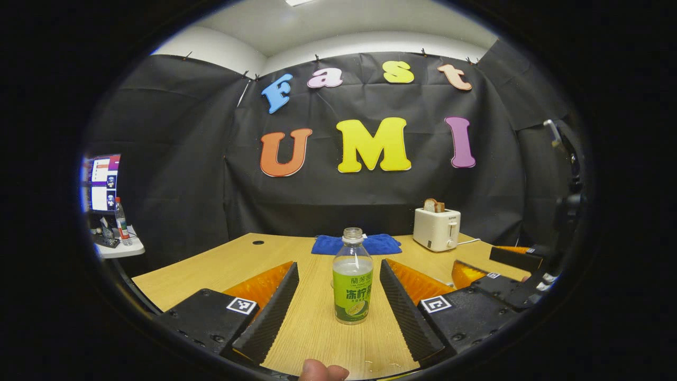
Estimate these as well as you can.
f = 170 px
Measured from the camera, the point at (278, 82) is 847mm away.
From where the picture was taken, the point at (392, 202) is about 713mm away.
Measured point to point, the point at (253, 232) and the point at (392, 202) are 723mm apart.
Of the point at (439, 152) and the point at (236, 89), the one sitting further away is the point at (236, 89).
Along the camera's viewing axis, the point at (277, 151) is 790mm out.
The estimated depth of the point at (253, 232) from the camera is 793mm.
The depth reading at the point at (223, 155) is 788mm.
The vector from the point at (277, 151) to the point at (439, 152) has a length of 795mm.
